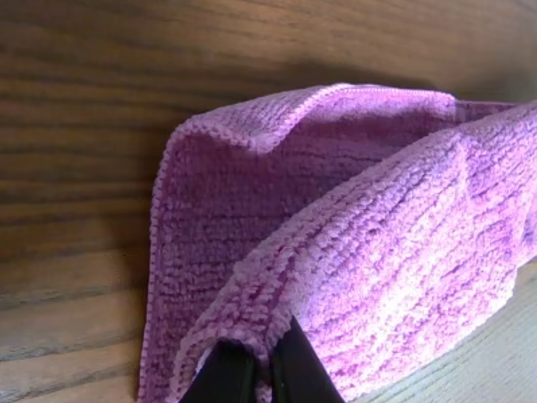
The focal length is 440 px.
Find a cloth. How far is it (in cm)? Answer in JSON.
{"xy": [360, 202], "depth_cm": 14.3}
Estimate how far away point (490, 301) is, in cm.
19.8
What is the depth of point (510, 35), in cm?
28.4
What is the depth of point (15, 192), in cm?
10.7
